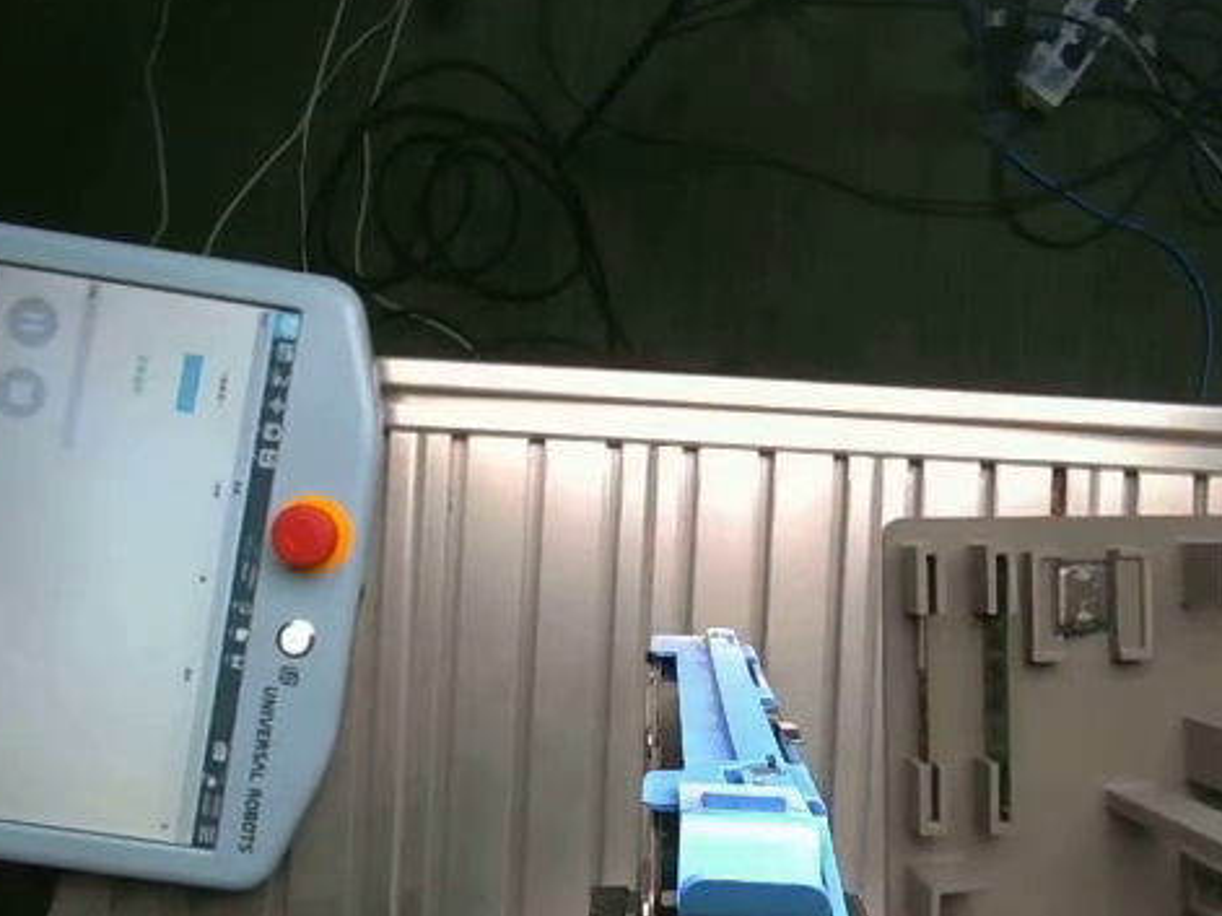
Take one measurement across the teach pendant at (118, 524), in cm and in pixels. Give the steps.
True span ~ 29.5 cm
Endpoints: (62, 867), (164, 253)
Span in the image = sqrt((164 - 62)**2 + (867 - 253)**2) = 622 px
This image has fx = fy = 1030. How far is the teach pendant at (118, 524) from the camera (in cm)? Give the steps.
Depth = focal length * true span / span in the image = 1030 * 29.5 / 622 = 48.9 cm
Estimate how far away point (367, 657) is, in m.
0.520
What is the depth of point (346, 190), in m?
1.344
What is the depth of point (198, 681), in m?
0.487
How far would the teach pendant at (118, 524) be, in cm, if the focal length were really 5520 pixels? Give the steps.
Depth = focal length * true span / span in the image = 5520 * 29.5 / 622 = 261.8 cm
